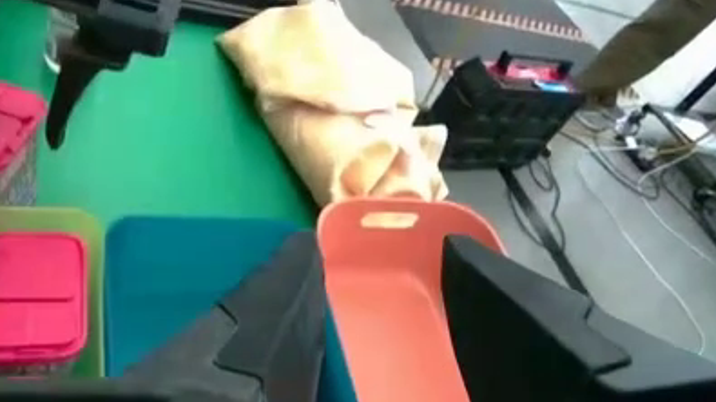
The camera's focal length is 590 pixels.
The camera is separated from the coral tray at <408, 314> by 18.2 in.
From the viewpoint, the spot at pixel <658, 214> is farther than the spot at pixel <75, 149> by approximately 82.6 in.
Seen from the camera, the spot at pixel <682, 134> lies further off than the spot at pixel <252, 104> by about 90.4 in.
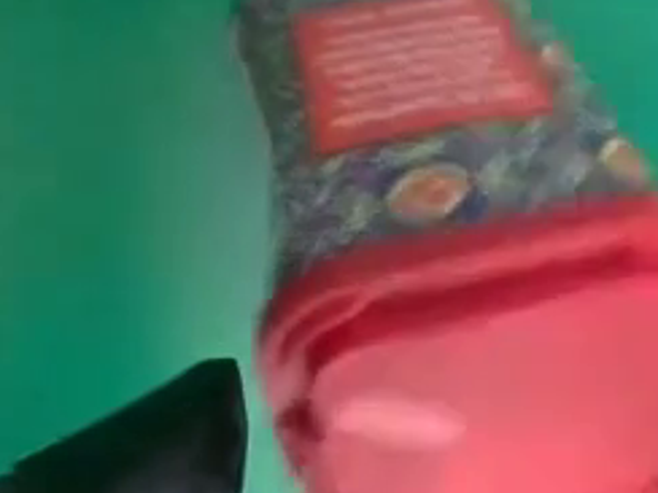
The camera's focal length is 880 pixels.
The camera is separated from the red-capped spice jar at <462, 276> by 2.9 in.
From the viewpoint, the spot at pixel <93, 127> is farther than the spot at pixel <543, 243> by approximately 3.1 in.
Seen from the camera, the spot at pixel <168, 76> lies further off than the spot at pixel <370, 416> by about 2.7 in.
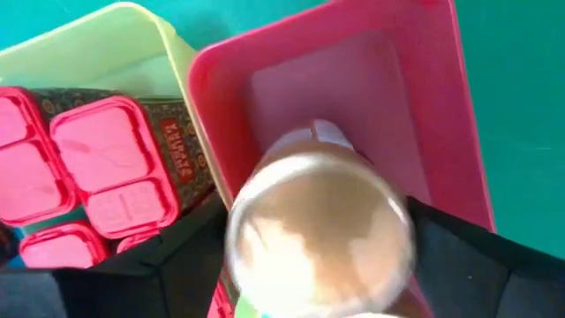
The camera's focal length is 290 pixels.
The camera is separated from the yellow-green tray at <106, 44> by 6.2 in.
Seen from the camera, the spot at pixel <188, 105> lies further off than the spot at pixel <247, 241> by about 2.2 in.
